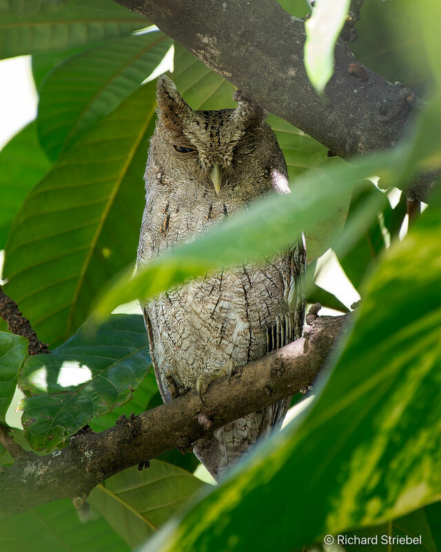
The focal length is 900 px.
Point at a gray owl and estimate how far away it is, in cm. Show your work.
Pixel: (231, 297)
Edges: (165, 76), (228, 468)
Apparent size = sqrt((228 - 165)^2 + (468 - 76)^2) = 397 px
Actual size: about 23.0 cm
Distance = focal length * actual size / apparent size = 900 * 23.0 / 397 = 52.1 cm
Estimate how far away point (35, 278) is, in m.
0.56
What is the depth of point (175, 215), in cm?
52.5
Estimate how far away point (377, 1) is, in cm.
46.8
